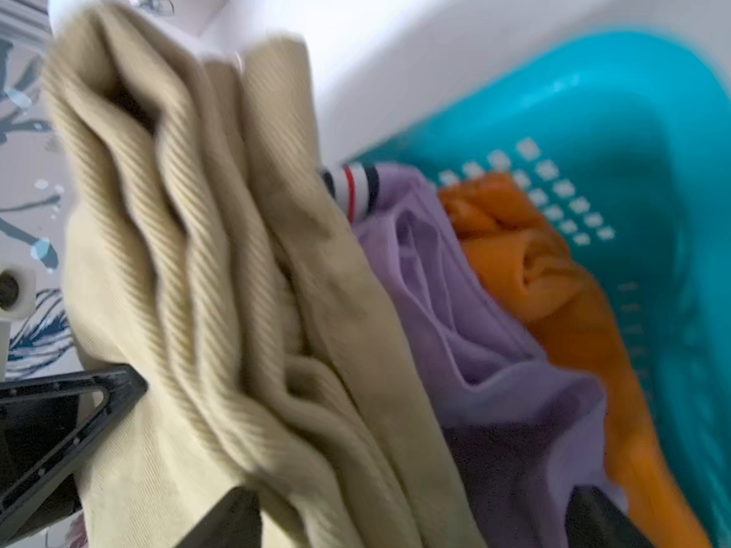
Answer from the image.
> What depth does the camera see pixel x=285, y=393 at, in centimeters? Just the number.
9.3
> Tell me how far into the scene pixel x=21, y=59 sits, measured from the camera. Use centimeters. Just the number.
65.3
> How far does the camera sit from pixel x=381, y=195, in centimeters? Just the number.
12.6
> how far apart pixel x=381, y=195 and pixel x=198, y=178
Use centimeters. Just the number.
5.3
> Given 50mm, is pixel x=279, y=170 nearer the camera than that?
no
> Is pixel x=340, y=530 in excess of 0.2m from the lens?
no
